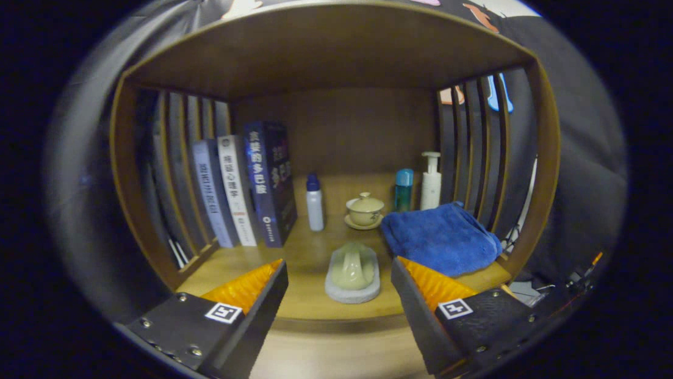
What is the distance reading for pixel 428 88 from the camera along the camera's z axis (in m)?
0.398

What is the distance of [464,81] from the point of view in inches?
11.27

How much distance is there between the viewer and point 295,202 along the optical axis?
1.631 ft

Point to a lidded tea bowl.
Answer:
(364, 210)

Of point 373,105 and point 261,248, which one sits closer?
point 261,248

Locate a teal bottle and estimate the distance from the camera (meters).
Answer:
[403, 189], 0.407 meters

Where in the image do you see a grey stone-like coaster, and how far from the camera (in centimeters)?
(351, 294), 22.0 centimeters

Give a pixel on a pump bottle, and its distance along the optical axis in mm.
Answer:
(431, 180), 413 mm

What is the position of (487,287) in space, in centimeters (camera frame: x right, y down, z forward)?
(22.4, 16.9, 19.7)

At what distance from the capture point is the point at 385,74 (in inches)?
12.82

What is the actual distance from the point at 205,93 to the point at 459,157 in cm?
56.6

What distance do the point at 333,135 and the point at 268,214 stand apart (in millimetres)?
260

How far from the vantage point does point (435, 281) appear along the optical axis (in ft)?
0.329

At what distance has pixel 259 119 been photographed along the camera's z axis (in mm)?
449

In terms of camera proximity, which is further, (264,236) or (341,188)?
(341,188)

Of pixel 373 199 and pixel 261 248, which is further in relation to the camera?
pixel 373 199

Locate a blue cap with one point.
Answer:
[313,183]

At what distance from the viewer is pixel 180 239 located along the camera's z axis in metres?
0.529

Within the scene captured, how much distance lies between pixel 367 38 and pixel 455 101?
27.8 centimetres

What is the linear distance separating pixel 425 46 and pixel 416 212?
0.331 meters

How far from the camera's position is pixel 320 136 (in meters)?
0.464

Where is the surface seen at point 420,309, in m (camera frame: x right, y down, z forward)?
(0.041, 0.069, 0.076)

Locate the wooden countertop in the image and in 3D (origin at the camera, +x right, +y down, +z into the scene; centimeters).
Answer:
(305, 252), at (-5.7, 13.5, 35.1)
